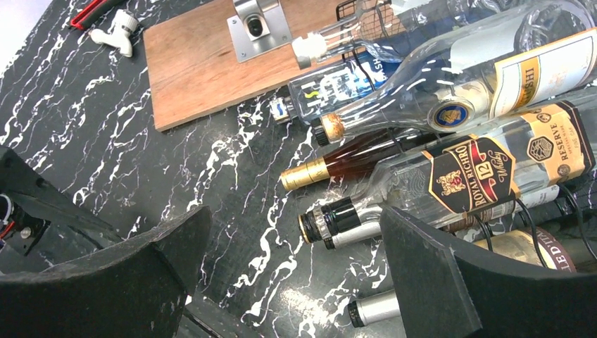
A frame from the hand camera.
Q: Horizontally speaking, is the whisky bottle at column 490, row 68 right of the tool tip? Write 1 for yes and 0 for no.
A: 1
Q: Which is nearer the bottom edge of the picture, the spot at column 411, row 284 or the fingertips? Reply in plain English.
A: The spot at column 411, row 284 is closer to the bottom edge than the fingertips.
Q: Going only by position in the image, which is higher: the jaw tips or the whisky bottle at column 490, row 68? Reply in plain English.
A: In the image, the whisky bottle at column 490, row 68 appears higher than the jaw tips.
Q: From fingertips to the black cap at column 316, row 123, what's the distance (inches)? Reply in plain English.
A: Straight-line range from the fingertips to the black cap at column 316, row 123: 6.1 inches.
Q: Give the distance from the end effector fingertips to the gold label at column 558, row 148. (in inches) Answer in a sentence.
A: The gap from the gripper tips to the gold label at column 558, row 148 is around 8.9 inches.
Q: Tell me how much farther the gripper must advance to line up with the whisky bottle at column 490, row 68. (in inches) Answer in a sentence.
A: Along the tool axis, the whisky bottle at column 490, row 68 sits beyond the tool tip by 5.4 inches.
